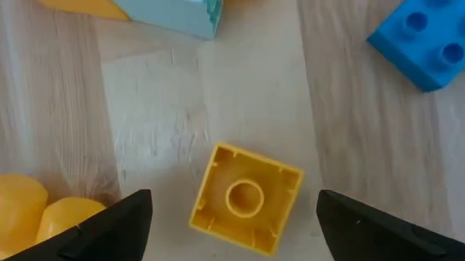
**Question:** In a horizontally mirrored copy of this shot, the blue brick at (432, 43) sits on which side of the longer yellow brick at (11, 209), right or left?
**Answer:** left

**Question:** If the photo were cut vertically halfway between the blue brick at (432, 43) and the longer yellow brick at (11, 209), would the longer yellow brick at (11, 209) be on the left or right piece?
**Answer:** left

**Question:** Suppose the gripper picks items starting from the bottom of the frame and working up. Which of the blue brick at (432, 43) or the longer yellow brick at (11, 209) does it pick second?
**Answer:** the blue brick

